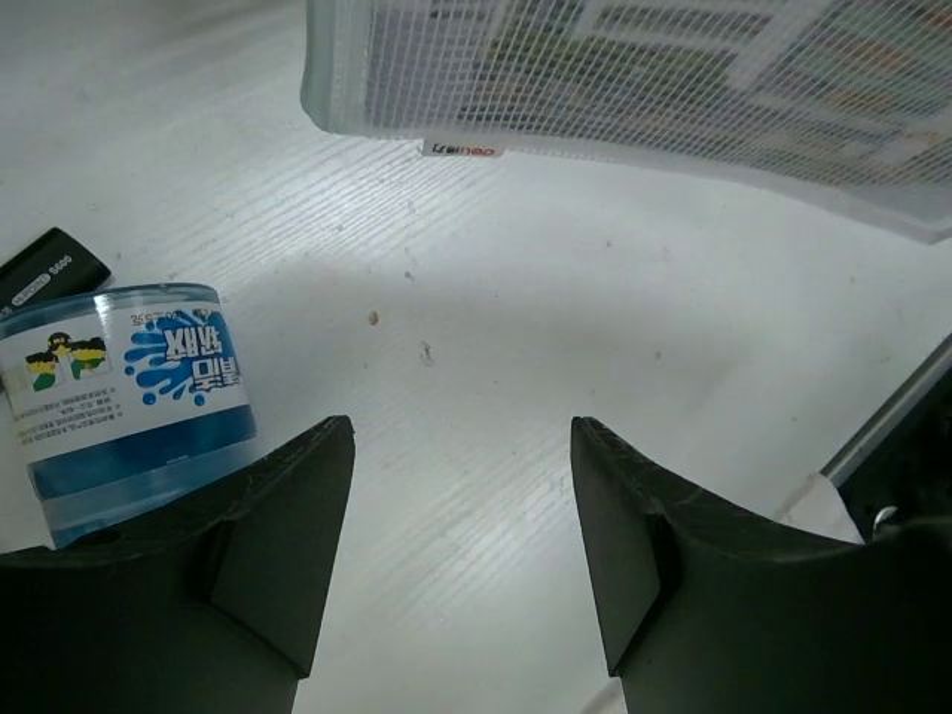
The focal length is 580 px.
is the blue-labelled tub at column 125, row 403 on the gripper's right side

No

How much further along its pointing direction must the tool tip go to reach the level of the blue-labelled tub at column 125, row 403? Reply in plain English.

The remaining forward travel before the fingers are even with the blue-labelled tub at column 125, row 403 is 1 centimeter.

